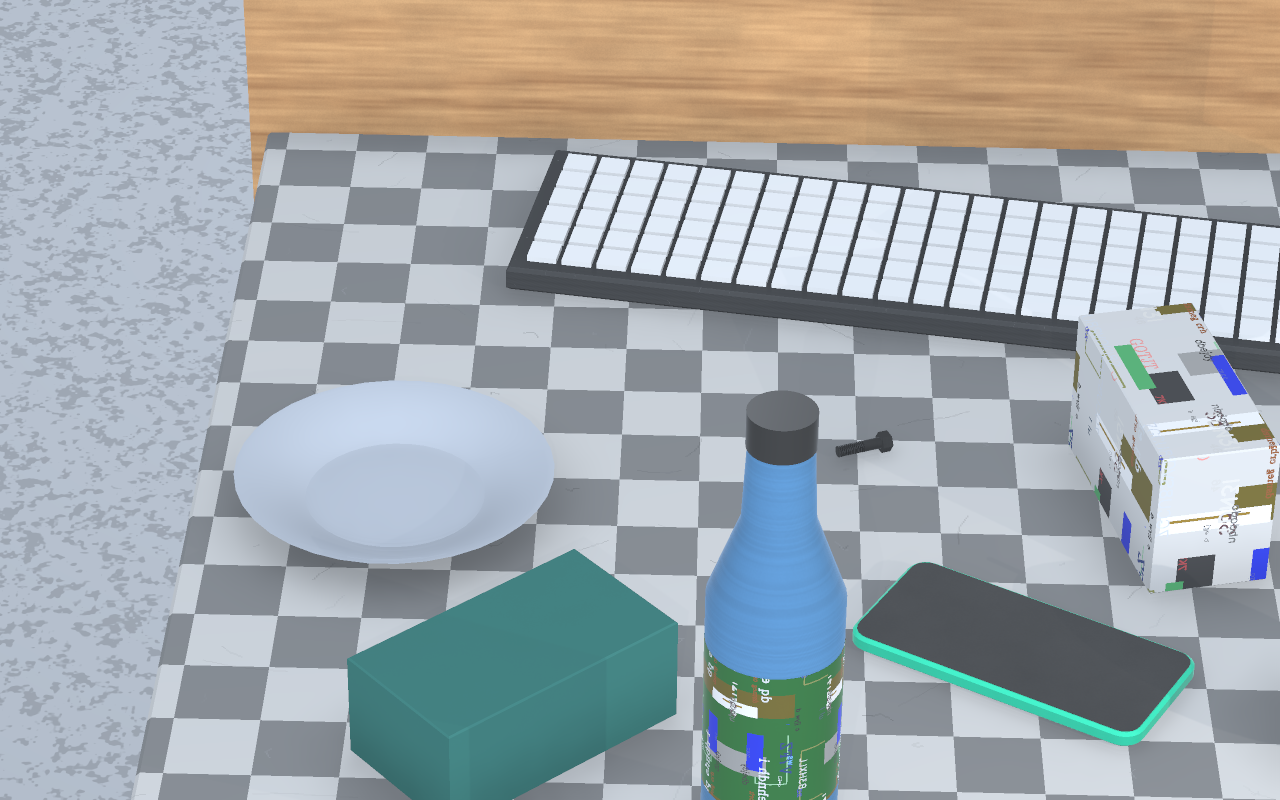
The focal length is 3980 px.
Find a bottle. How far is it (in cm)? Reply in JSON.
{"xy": [775, 624], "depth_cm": 165.6}
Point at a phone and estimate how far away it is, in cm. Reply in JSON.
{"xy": [1024, 653], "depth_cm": 186.2}
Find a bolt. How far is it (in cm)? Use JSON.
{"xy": [867, 445], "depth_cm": 200.6}
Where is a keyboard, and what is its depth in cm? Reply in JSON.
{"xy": [889, 255], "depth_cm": 213.7}
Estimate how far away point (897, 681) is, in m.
1.857
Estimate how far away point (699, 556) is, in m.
1.937
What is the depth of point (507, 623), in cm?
180.2
